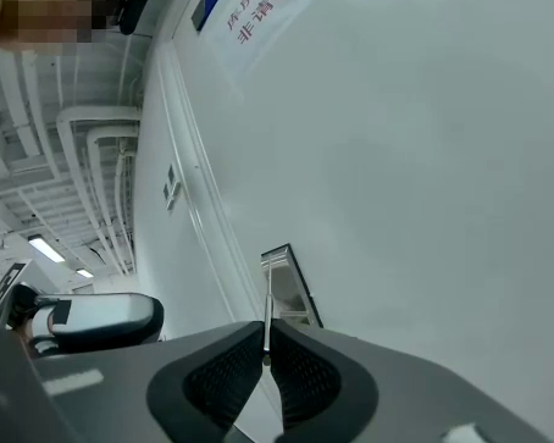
From the camera, how far is the point at 323,108? Answer: 19.4 cm
The lock plate at 288,282 and the point at 233,216: how much farther off is the second one? Answer: 8.7 cm
How much deeper does the point at 167,149 sit in the image than the point at 315,88? Answer: 37.5 cm
Report the point-to-point distance between the point at 349,176 and the lock plate at 288,282. Answer: 17.0 cm
